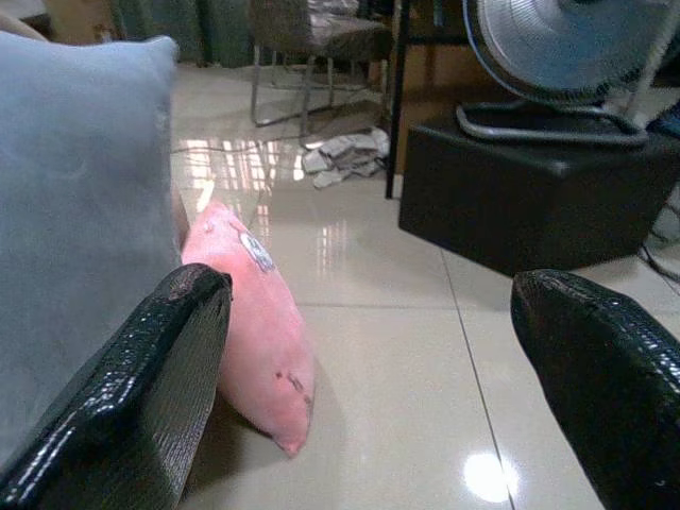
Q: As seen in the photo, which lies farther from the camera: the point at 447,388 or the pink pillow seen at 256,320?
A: the point at 447,388
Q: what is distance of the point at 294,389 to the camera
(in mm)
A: 667 mm
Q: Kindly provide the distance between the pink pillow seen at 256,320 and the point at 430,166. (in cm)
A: 63.5 cm
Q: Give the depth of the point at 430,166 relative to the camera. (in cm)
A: 104.1 cm
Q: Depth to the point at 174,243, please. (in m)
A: 0.340 m
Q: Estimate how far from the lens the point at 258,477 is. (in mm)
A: 677 mm
